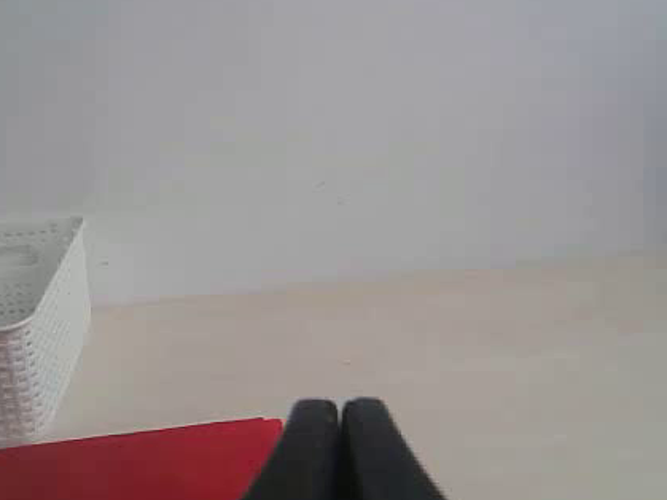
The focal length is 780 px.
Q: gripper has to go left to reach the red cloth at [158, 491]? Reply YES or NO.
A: YES.
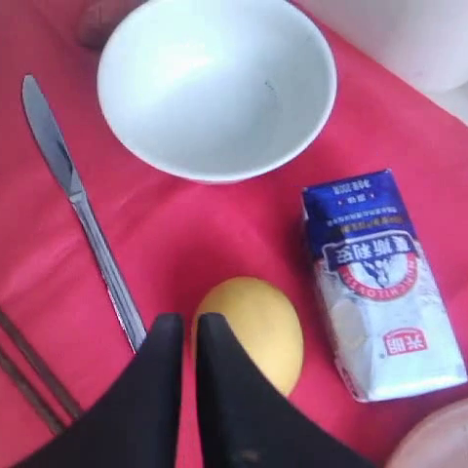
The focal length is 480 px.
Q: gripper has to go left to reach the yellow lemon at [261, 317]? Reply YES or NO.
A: NO.
